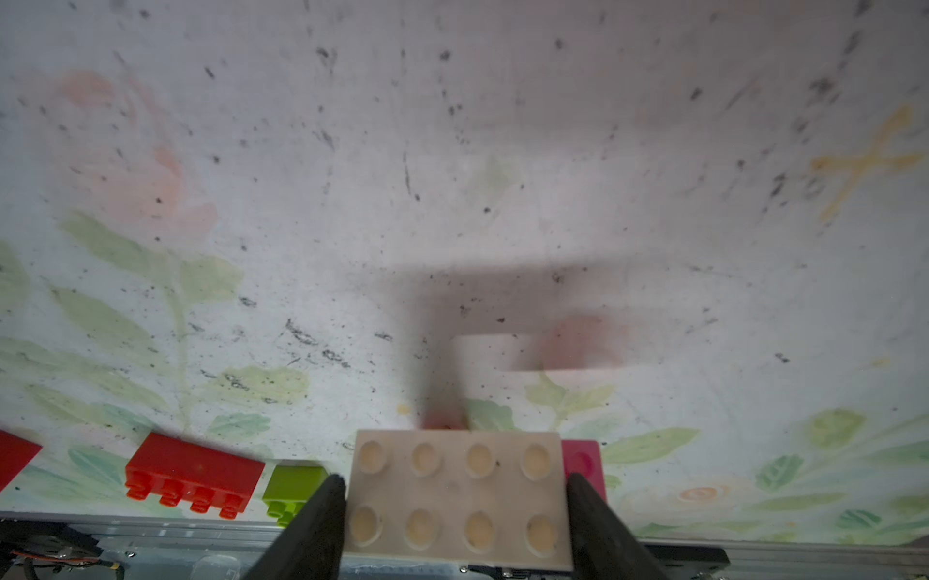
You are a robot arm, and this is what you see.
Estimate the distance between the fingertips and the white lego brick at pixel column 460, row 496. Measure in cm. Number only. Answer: 1.6
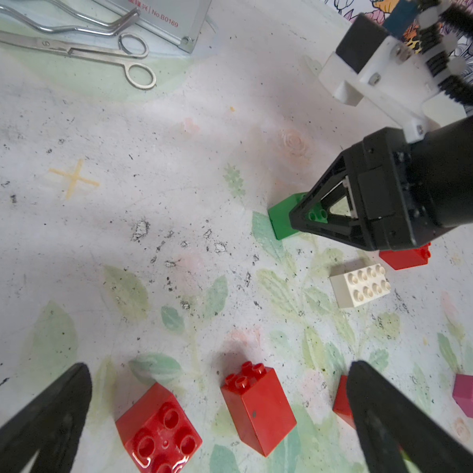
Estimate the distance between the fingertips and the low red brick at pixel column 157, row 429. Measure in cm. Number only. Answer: 7.9
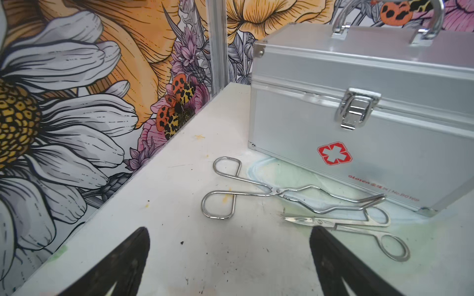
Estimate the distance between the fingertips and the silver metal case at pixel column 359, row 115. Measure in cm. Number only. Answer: 17.6
